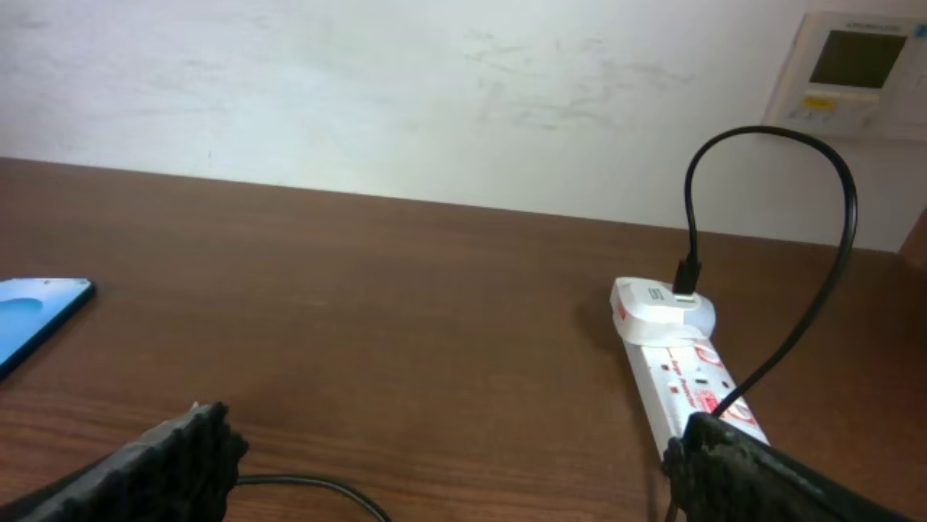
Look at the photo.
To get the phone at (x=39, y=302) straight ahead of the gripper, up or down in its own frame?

down

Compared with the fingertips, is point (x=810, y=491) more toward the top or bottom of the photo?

bottom

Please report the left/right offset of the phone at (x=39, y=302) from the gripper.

332 millimetres to the left

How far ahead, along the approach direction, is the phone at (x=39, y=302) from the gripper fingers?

245 millimetres

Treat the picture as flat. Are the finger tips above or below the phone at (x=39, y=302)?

below

